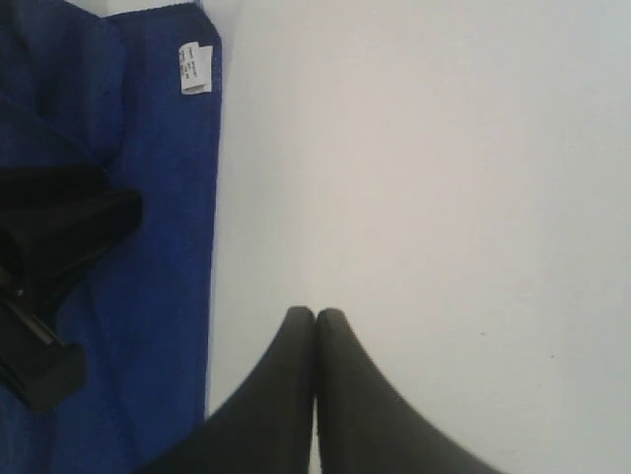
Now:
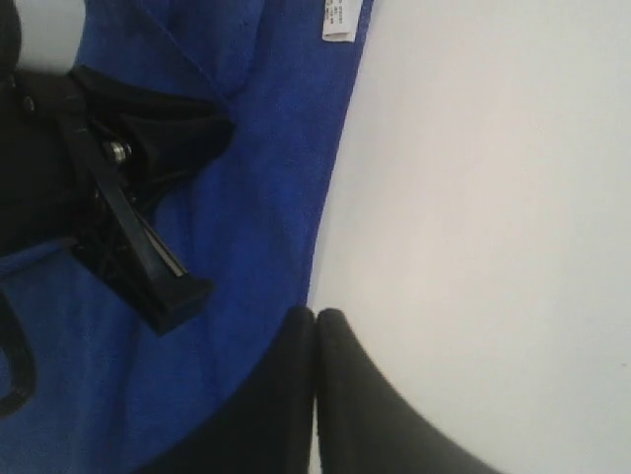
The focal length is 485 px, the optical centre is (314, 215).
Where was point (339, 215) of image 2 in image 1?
[229, 255]
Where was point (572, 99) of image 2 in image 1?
[408, 107]
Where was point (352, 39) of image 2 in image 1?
[209, 90]
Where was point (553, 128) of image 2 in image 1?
[398, 137]
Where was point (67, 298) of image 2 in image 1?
out of view
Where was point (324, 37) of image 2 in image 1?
[184, 91]
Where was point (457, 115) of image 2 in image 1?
[315, 140]
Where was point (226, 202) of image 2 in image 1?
[121, 265]
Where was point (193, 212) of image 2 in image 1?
[91, 282]
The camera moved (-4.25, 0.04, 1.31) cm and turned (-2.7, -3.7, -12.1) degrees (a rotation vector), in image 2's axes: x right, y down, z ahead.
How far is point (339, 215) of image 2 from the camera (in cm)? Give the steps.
Match in image 1: (229, 255)
Lens distortion: small
Corrected for the turn = (229, 255) rotated by (2.7, 3.7, 12.1) degrees = (257, 217)
Shift in x = 257 - 339 = -82 px
Pixels from centre = 257 - 314 = -57 px
Depth = (focal length × move right - pixels from centre × move ahead) / shift = (485 × (-4.25) - (-57) × 1.31) / (-82) = (-2061.25 - (-74.67)) / (-82) = -1986.58 / (-82) = 24.2 cm
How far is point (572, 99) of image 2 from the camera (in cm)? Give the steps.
Match in image 1: (408, 107)
Lens distortion: small
Corrected for the turn = (408, 107) rotated by (2.7, 3.7, 12.1) degrees = (466, 107)
Shift in x = 466 - 572 = -106 px
Pixels from centre = 466 - 314 = 152 px
Depth = (focal length × move right - pixels from centre × move ahead) / shift = (485 × (-4.25) - 152 × 1.31) / (-106) = (-2061.25 - 199.12) / (-106) = -2260.37 / (-106) = 21.3 cm
